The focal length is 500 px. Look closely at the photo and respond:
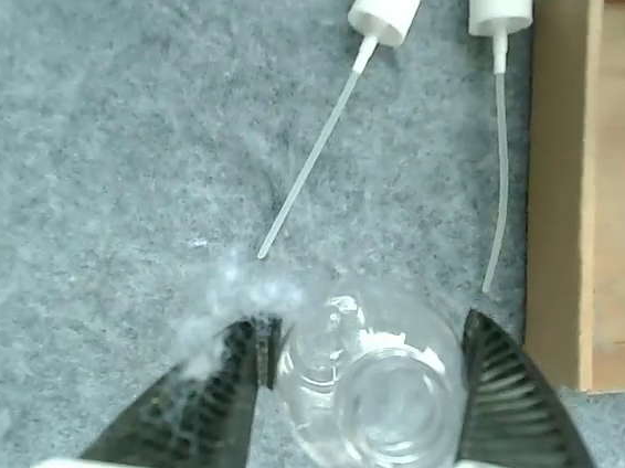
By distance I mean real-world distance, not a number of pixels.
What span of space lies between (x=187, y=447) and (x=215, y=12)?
16.3 centimetres

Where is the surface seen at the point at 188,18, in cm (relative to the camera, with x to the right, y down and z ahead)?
(-4.7, -8.3, 19.2)

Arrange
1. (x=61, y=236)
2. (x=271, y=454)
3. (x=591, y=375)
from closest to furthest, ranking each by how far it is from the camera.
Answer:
(x=591, y=375)
(x=61, y=236)
(x=271, y=454)

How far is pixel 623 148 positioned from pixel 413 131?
0.092 meters

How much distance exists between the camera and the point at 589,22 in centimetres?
16.2

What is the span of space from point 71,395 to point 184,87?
0.443 ft

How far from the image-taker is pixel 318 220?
8.15 inches

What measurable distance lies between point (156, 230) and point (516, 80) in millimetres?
160

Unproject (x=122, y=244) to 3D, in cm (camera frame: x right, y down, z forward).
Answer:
(-7.7, 0.4, 20.3)

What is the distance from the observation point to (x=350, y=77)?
190mm

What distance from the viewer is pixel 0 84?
0.625 feet

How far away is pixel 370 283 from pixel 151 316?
92mm

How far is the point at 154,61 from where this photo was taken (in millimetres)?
193

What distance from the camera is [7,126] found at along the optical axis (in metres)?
0.193

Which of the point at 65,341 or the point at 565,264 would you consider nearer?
the point at 565,264

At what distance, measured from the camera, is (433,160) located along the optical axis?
0.207 metres

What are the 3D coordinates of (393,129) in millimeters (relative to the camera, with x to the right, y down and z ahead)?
(33, -43, 204)

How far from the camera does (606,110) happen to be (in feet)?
0.681

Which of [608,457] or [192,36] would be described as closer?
[192,36]

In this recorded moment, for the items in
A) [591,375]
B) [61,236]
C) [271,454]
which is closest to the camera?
[591,375]

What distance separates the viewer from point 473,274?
0.706ft

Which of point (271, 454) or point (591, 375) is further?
point (271, 454)
